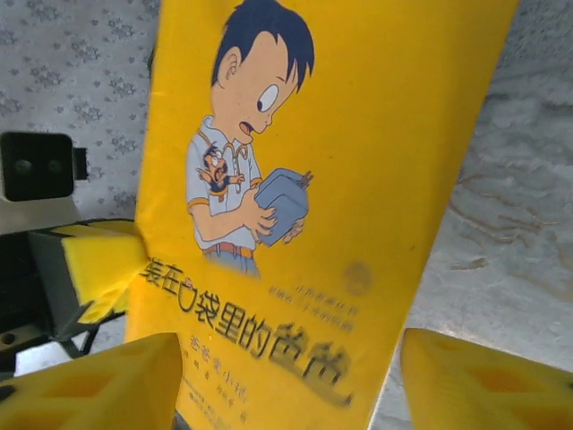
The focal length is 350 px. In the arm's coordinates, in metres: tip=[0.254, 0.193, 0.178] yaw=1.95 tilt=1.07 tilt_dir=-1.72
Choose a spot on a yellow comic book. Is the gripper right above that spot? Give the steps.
Yellow comic book: at (311, 123)
Where the gripper would land: (359, 330)
Error right in the image ~ -0.014 m
Error up in the image ~ 0.066 m
Image right, in the arm's axes = (cos(yaw), sin(yaw)) = (cos(1.95), sin(1.95)) = (-0.370, 0.929)
Image up, in the arm's axes = (-sin(yaw), cos(yaw)) = (-0.929, -0.370)
Move = error right * image right + error up * image up = -0.014 * (-0.370, 0.929) + 0.066 * (-0.929, -0.370) = (-0.056, -0.037) m
Target = tip + move = (0.254, 0.193) + (-0.056, -0.037) = (0.198, 0.156) m
Distance to move = sqrt((-0.056)**2 + (-0.037)**2) = 0.067 m
Lined up (within 0.02 m)? 0.067 >= 0.02, so no
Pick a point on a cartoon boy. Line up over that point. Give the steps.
Cartoon boy: at (265, 55)
Where the gripper would land: (359, 330)
Error right in the image ~ -0.030 m
Error up in the image ~ 0.093 m
Image right, in the arm's axes = (cos(yaw), sin(yaw)) = (cos(1.95), sin(1.95)) = (-0.370, 0.929)
Image up, in the arm's axes = (-sin(yaw), cos(yaw)) = (-0.929, -0.370)
Move = error right * image right + error up * image up = -0.030 * (-0.370, 0.929) + 0.093 * (-0.929, -0.370) = (-0.075, -0.062) m
Target = tip + move = (0.254, 0.193) + (-0.075, -0.062) = (0.179, 0.131) m
Distance to move = sqrt((-0.075)**2 + (-0.062)**2) = 0.097 m
Lined up before the move (within 0.02 m)? 0.097 >= 0.02, so no
